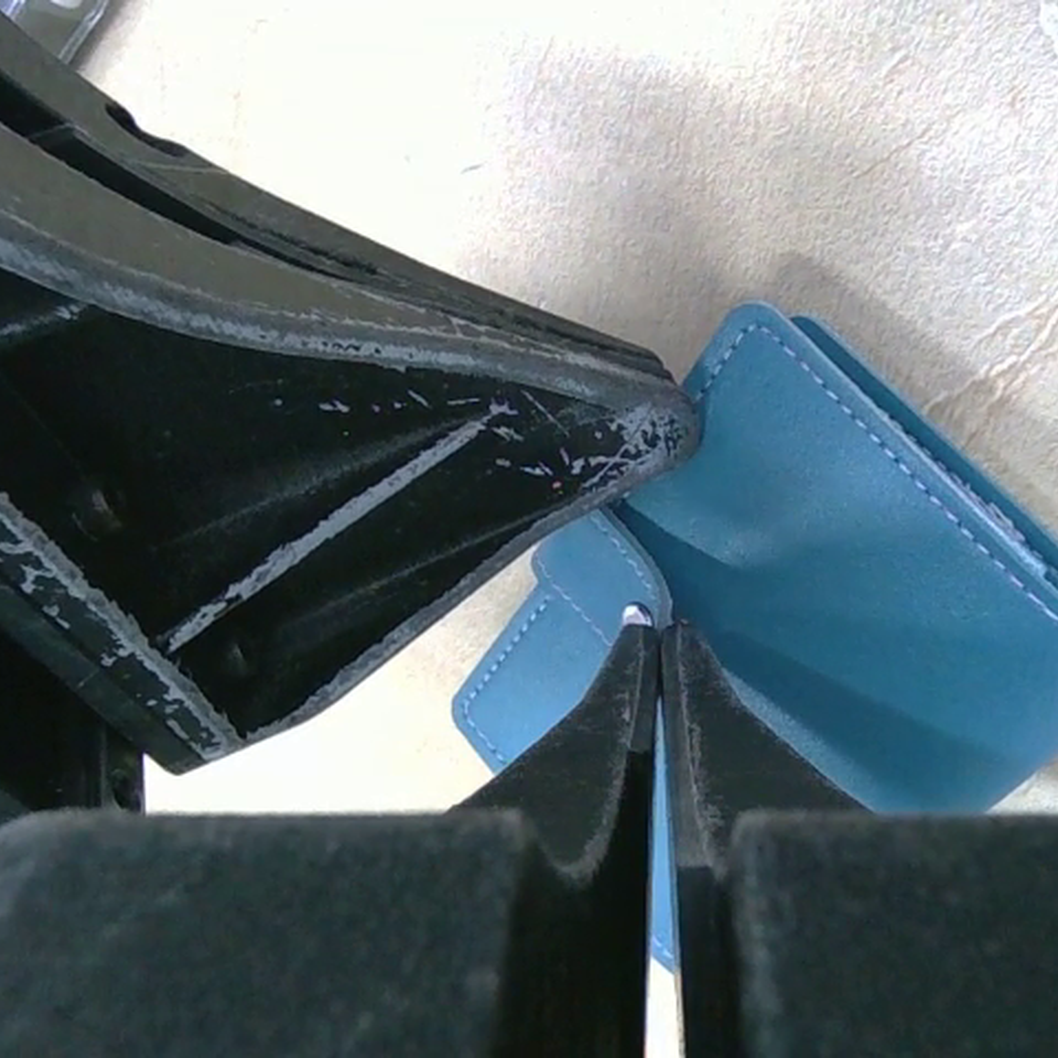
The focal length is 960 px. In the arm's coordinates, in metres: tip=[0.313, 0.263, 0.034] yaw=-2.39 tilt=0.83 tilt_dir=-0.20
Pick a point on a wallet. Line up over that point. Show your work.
Wallet: at (929, 649)
Where the gripper would land: (737, 600)
Gap right in the image ≈ 0.039 m
Gap up in the image ≈ 0.004 m
Image right, in the arm's axes = (cos(yaw), sin(yaw)) = (cos(-2.39), sin(-2.39)) = (-0.731, -0.683)
Image up, in the arm's axes = (-sin(yaw), cos(yaw)) = (0.683, -0.731)
Move = gap right × image right + gap up × image up = 0.039 × (-0.731, -0.683) + 0.004 × (0.683, -0.731) = (-0.026, -0.030) m
Goal = tip + move = (0.313, 0.263) + (-0.026, -0.030) = (0.287, 0.233) m
Length of the move = √((-0.026)² + (-0.030)²) = 0.040 m
Already lined up (within 0.02 m)? 0.040 ≥ 0.02, so no
